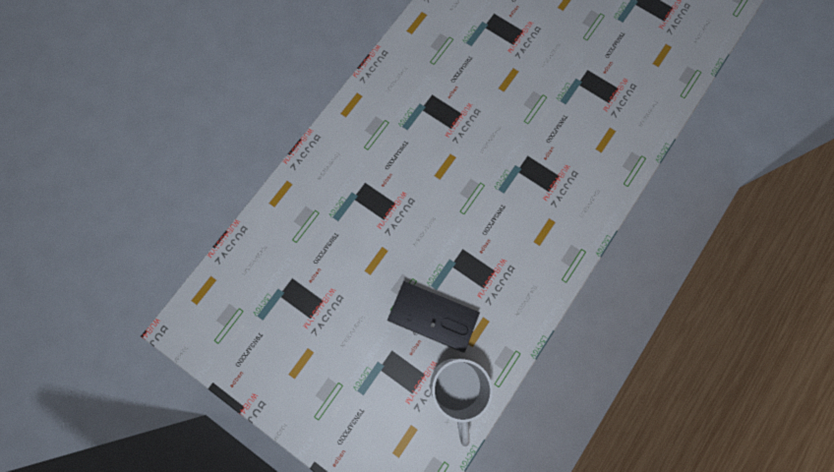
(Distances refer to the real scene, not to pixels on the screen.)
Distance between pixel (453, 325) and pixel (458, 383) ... 3 inches
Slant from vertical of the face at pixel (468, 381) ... 90°
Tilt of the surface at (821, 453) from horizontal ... 90°
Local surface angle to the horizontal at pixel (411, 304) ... 0°
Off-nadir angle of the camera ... 13°
